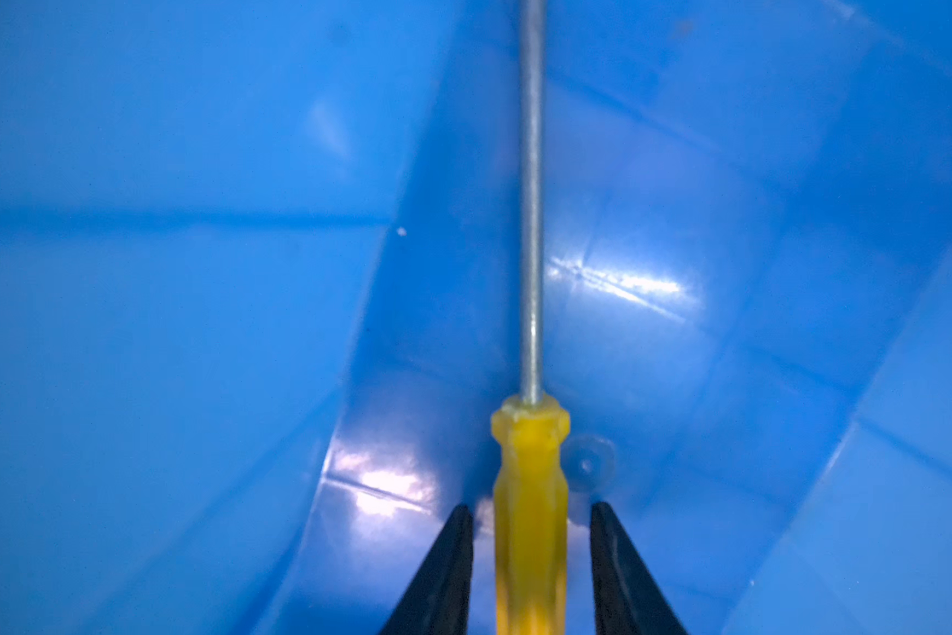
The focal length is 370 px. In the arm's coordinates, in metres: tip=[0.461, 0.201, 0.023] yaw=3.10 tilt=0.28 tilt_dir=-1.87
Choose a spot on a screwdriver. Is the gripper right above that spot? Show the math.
Screwdriver: pixel (530, 507)
Where the gripper would land: (527, 532)
Offset right in the picture: about -0.001 m
Offset up in the picture: about 0.016 m
Picture right, in the arm's axes = (cos(yaw), sin(yaw)) = (cos(3.10), sin(3.10)) = (-0.999, 0.042)
Picture up, in the arm's axes = (-sin(yaw), cos(yaw)) = (-0.042, -0.999)
Move = offset right * picture right + offset up * picture up = -0.001 * (-0.999, 0.042) + 0.016 * (-0.042, -0.999) = (0.000, -0.016) m
Goal = tip + move = (0.461, 0.201) + (0.000, -0.016) = (0.461, 0.185) m
Length of the move = sqrt(0.000^2 + (-0.016)^2) = 0.016 m
Lined up (within 0.02 m)? 0.016 < 0.02, so yes
